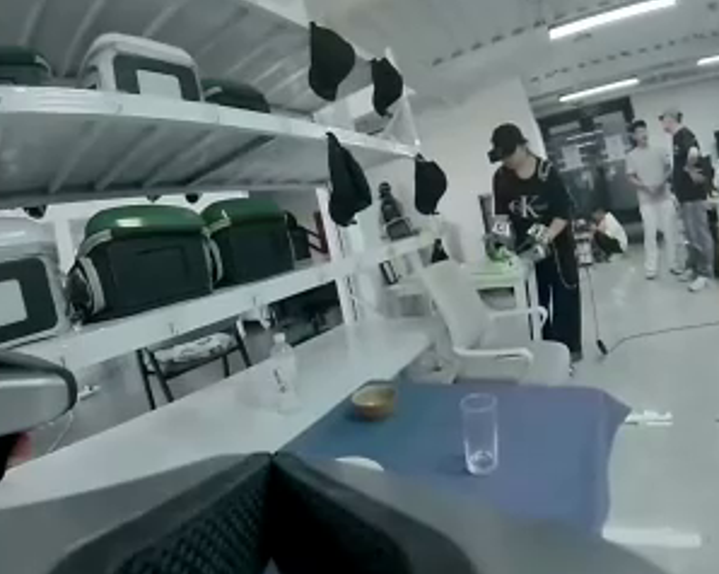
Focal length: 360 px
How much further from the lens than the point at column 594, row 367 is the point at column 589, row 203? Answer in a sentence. How much farther the point at column 589, row 203 is than the point at column 594, row 367 from the camera: 2.76 meters.
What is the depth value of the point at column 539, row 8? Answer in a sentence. The distance between the lens and the point at column 539, row 8 is 2.86 meters.
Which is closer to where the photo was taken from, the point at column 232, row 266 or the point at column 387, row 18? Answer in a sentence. Looking at the point at column 232, row 266 and the point at column 387, row 18, what sits nearer the lens is the point at column 232, row 266.
